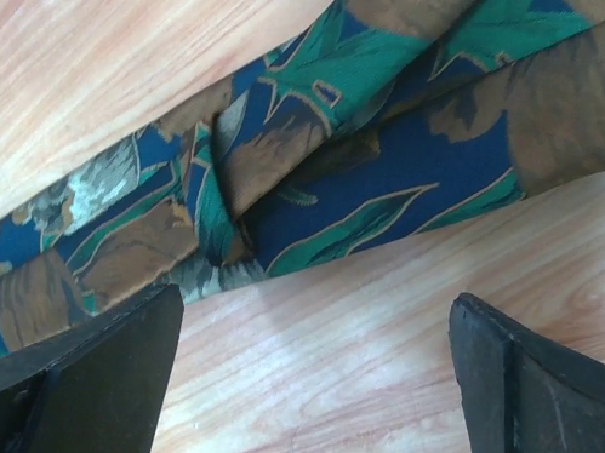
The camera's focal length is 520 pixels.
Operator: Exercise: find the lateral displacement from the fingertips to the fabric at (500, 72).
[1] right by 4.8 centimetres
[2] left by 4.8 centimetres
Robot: 1
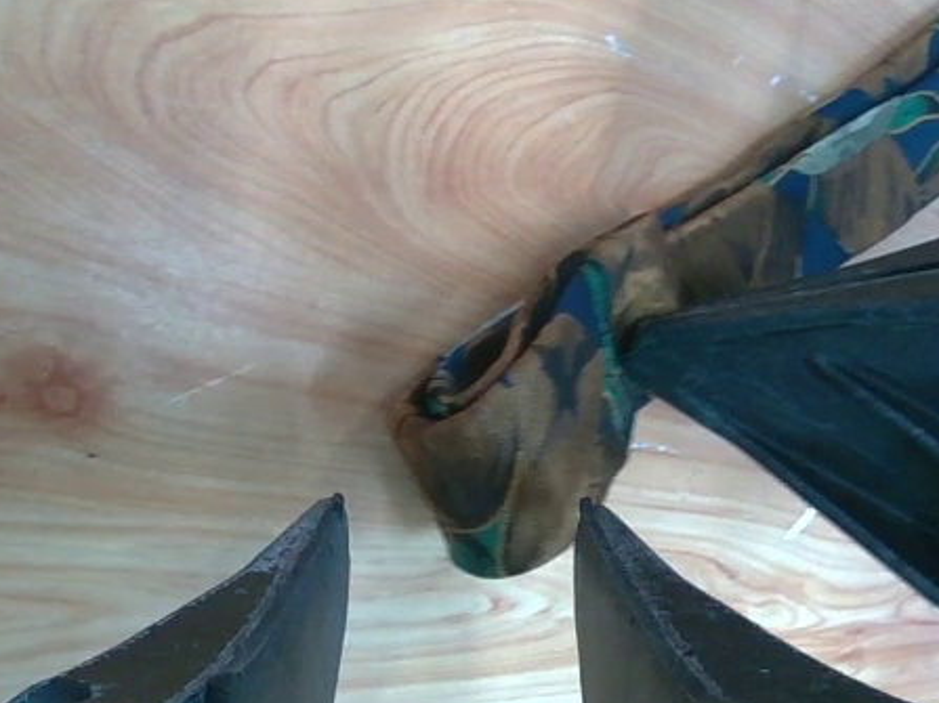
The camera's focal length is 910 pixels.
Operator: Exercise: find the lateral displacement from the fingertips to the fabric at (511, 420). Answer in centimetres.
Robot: right by 0.8 centimetres
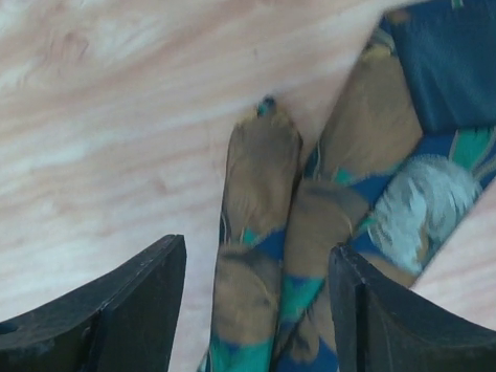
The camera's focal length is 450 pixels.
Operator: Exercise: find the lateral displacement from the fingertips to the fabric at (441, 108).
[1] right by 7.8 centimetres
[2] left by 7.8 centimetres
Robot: 1
